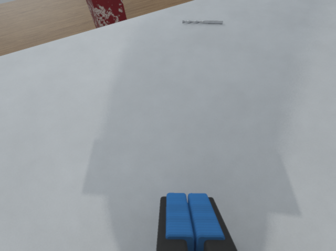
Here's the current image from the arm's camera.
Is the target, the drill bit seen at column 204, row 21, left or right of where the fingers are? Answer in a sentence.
To grasp the drill bit seen at column 204, row 21, the jaws have to slide right.
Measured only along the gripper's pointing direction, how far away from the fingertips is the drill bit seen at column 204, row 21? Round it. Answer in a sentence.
The approach-axis offset between the TCP and the drill bit seen at column 204, row 21 is 7 in.
